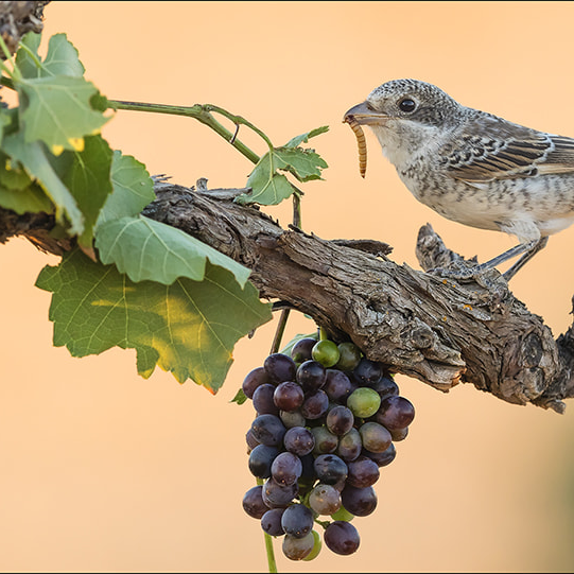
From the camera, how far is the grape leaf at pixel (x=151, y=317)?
23.3 in
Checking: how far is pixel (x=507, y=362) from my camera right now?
28.0 in
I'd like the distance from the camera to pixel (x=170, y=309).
23.3 in
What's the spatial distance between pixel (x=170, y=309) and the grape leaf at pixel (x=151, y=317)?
0.3 in
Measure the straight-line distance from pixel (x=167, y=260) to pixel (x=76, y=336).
2.3 in
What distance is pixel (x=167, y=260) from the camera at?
21.8 in
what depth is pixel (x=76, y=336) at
23.0 in
